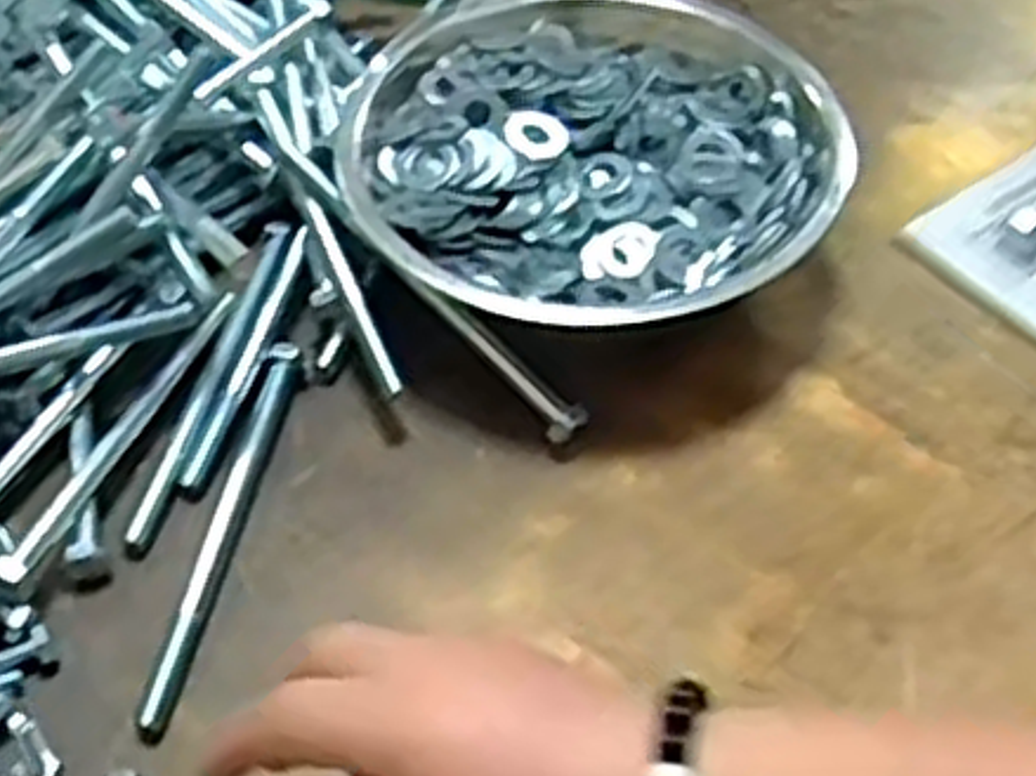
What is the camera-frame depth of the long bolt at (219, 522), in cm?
49.9
